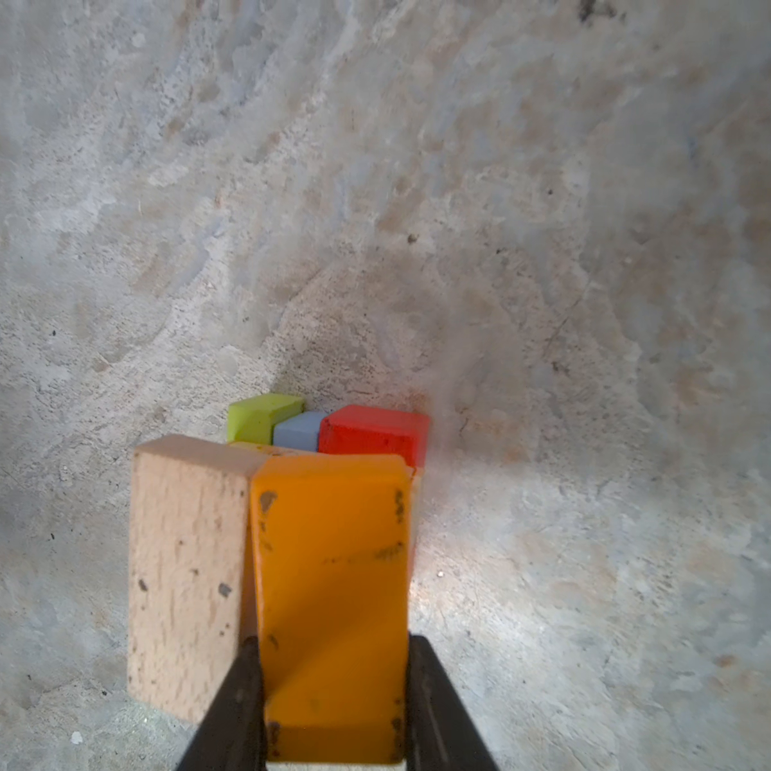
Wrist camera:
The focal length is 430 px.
If the tan block at (187, 574) and the red block at (373, 434) swapped places, which way would the tan block at (187, 574) have to move across the image, left or right?
Right

If the tan block at (187, 574) and the red block at (373, 434) swapped places, which one would move rightward in the picture, the red block at (373, 434) or the tan block at (187, 574)?
The tan block

A graduated filter darkens the photo progressively toward its bottom edge. Which of the orange block at (329, 586) or the red block at (373, 434) gets darkened more?
The orange block

If a waterline drawn on the image rose steadily from its bottom edge, which of the red block at (373, 434) or the orange block at (329, 586) would it reach last?
The red block

